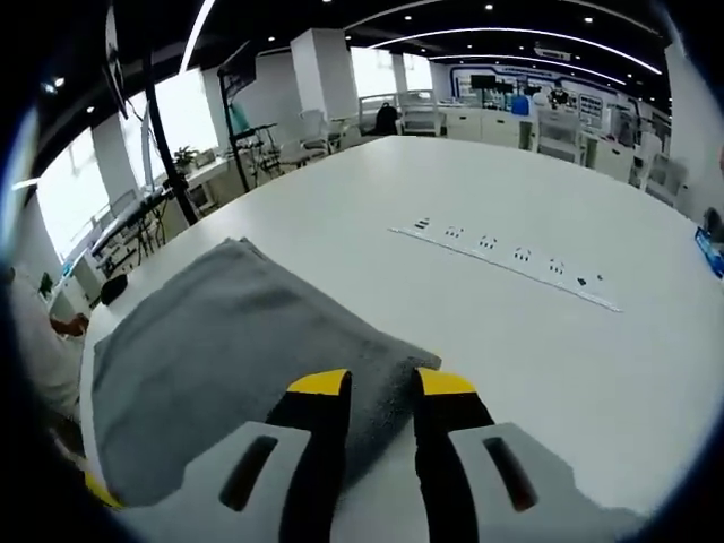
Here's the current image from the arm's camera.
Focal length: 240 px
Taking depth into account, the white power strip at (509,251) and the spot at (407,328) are 0.145 m apart.
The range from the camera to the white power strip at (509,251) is 0.230 m.
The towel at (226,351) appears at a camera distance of 0.171 m.
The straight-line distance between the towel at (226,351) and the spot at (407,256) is 0.200 m.
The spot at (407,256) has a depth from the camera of 0.248 m.
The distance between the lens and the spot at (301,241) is 0.303 m.
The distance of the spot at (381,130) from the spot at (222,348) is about 2.608 m.
